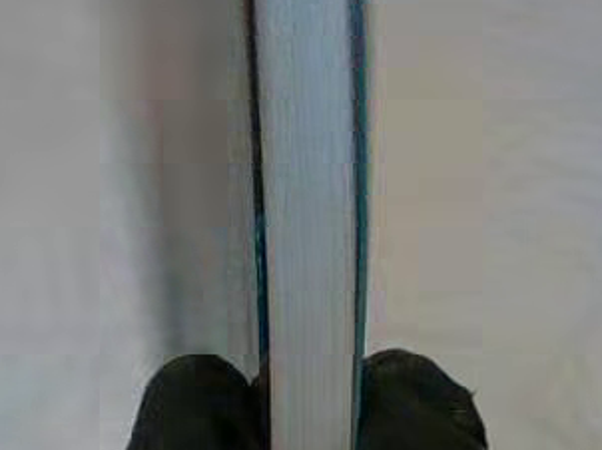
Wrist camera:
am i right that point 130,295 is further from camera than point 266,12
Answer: yes
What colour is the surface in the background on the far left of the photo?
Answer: The surface on the far left is a pale grey.
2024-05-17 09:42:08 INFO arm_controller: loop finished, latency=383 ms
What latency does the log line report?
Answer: The log line reports a latency of 383 ms.
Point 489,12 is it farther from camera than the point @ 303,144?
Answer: yes
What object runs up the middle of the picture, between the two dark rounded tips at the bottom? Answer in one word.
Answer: Book
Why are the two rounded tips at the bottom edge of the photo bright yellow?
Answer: They aren't yellow; they're black.
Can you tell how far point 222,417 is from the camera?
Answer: Somewhere near 76 mm.
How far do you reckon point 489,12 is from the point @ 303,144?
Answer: approx 539 mm
